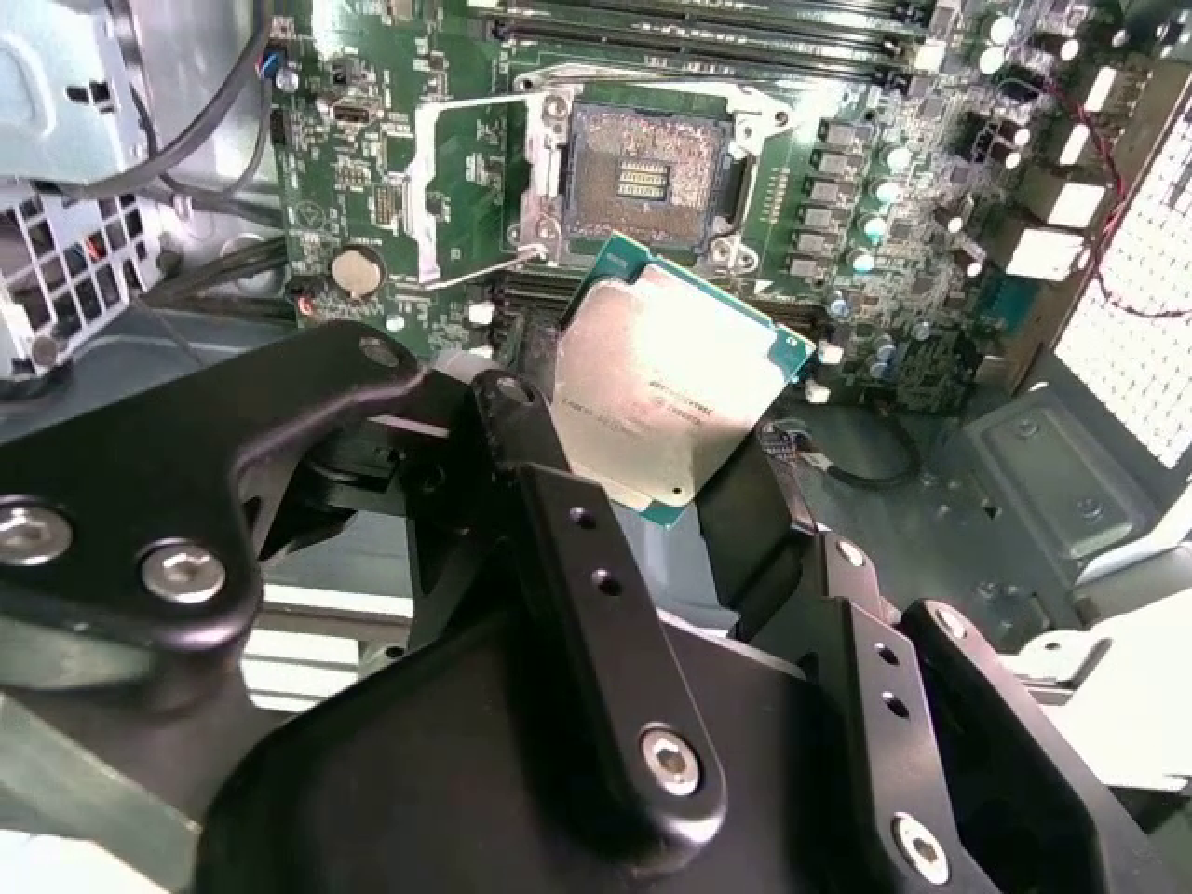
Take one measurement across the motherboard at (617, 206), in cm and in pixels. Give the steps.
True span ≈ 30.8 cm
Opposite edges: (284, 206), (1105, 206)
Span in the image = 1105 − 284 = 821 px
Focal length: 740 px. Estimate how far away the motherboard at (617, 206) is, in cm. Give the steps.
Depth = focal length × true span ÷ span in the image = 740 × 30.8 ÷ 821 = 27.8 cm
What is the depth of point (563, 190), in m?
0.286
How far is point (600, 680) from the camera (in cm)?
6.7
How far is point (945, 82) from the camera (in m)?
0.261
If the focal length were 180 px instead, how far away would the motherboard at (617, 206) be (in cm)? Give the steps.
Depth = focal length × true span ÷ span in the image = 180 × 30.8 ÷ 821 = 6.8 cm
